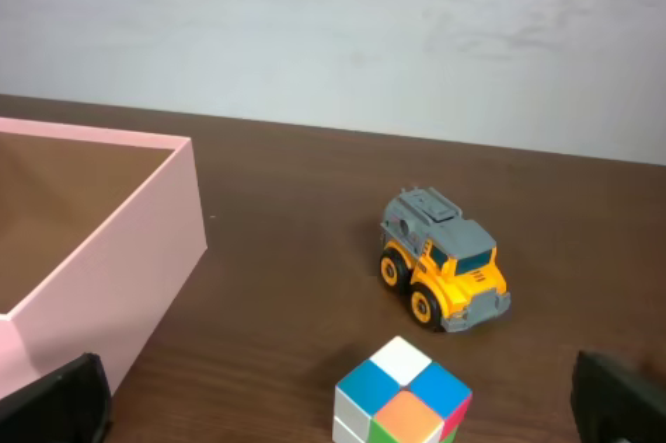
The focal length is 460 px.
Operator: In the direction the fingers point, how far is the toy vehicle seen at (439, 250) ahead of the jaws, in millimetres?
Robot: 197 millimeters
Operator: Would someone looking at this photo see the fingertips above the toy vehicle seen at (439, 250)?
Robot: no
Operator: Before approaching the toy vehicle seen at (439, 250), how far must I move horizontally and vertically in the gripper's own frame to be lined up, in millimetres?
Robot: 74 millimeters to the right and 79 millimeters down
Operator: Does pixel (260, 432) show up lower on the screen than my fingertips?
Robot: yes
